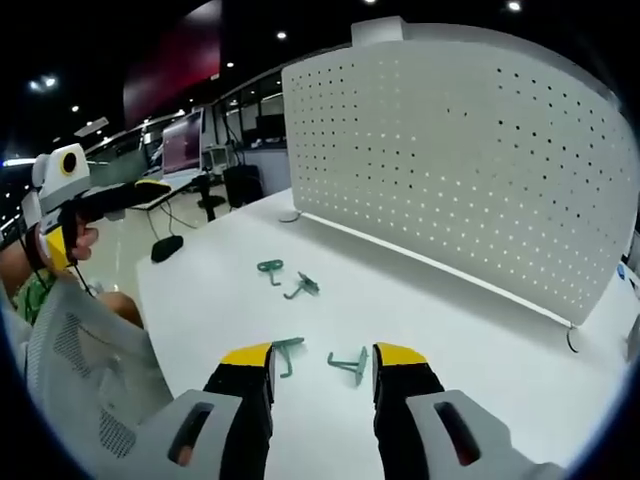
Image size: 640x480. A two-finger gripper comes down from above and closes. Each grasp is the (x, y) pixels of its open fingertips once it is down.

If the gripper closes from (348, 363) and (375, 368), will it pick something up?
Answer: Yes

